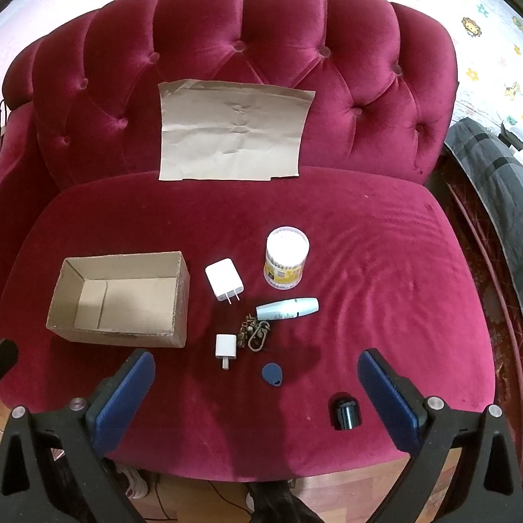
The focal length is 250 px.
required jaw opening for the cotton swab jar = 5.0 centimeters
width of the small white charger located at (223, 276) = 4.2 centimeters
